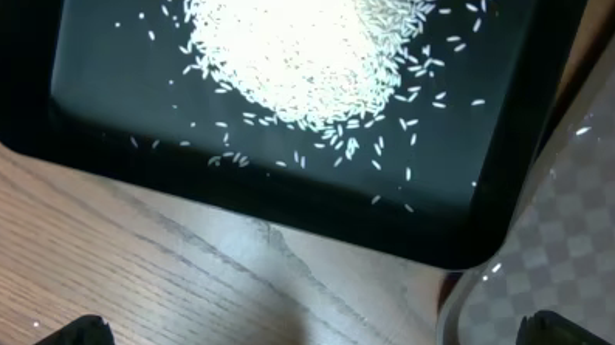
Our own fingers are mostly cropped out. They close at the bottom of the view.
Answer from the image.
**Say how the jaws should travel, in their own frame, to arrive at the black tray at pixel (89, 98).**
left by 12.7 centimetres; down by 2.1 centimetres; forward by 20.4 centimetres

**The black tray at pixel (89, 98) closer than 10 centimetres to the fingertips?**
no

